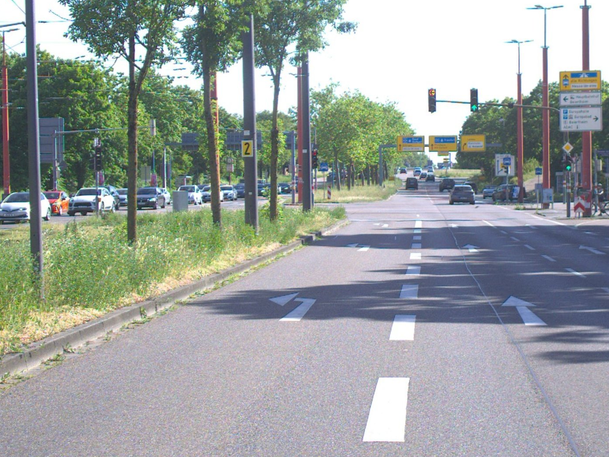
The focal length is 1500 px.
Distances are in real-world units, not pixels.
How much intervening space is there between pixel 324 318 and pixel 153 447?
8.71m

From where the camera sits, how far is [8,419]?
9.96 metres

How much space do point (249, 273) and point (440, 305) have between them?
6851 mm

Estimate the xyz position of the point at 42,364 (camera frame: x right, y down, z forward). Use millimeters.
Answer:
(-2165, 1122, 12478)

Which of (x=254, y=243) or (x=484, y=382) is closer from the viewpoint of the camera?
(x=484, y=382)

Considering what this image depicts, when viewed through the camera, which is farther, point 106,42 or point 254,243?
point 254,243

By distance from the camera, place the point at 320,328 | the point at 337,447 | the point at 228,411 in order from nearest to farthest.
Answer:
1. the point at 337,447
2. the point at 228,411
3. the point at 320,328

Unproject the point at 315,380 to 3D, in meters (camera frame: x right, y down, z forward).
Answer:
(0.09, 1.20, 12.01)

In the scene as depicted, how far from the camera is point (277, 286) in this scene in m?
22.9

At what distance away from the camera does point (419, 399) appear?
1094cm

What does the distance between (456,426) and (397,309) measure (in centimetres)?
923

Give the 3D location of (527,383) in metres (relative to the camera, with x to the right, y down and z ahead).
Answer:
(1.77, 1.22, 11.91)

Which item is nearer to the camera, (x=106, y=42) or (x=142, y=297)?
(x=142, y=297)

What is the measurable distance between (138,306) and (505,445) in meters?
8.62

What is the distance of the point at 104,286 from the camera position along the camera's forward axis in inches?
628

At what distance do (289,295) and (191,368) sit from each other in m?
8.22

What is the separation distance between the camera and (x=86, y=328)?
575 inches

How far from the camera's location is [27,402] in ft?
34.9

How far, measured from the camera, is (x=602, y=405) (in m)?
10.7

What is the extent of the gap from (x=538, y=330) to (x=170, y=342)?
161 inches

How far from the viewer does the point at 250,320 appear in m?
17.1

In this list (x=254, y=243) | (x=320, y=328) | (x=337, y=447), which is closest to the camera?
(x=337, y=447)

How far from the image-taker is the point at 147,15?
2125cm
